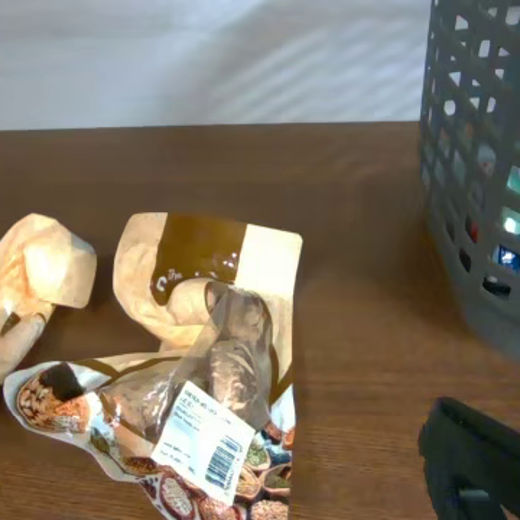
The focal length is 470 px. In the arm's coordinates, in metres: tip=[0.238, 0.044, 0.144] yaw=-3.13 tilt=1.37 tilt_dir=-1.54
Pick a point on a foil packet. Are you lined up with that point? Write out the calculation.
Foil packet: at (39, 286)
Going straight down, the gripper lands: below the image
Error right in the image: about -0.117 m
Error up in the image: about 0.197 m
Image right, in the arm's axes = (cos(yaw), sin(yaw)) = (cos(-3.13), sin(-3.13)) = (-1.000, -0.012)
Image up, in the arm's axes = (-sin(yaw), cos(yaw)) = (0.012, -1.000)
Move = error right * image right + error up * image up = -0.117 * (-1.000, -0.012) + 0.197 * (0.012, -1.000) = (0.119, -0.196) m
New position = tip + move = (0.238, 0.044) + (0.119, -0.196) = (0.357, -0.152) m
Distance to move = sqrt(0.119^2 + (-0.196)^2) = 0.229 m
Lined up (within 0.02 m)? 0.229 >= 0.02, so no
